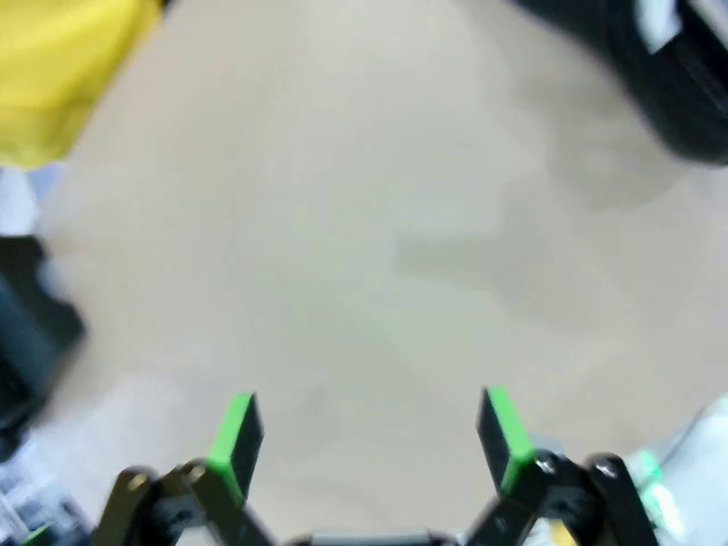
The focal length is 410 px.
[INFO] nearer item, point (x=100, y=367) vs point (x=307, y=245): point (x=307, y=245)
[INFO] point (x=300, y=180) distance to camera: 12.5 in
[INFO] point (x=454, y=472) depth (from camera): 13.4 in
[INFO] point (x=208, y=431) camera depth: 16.4 in
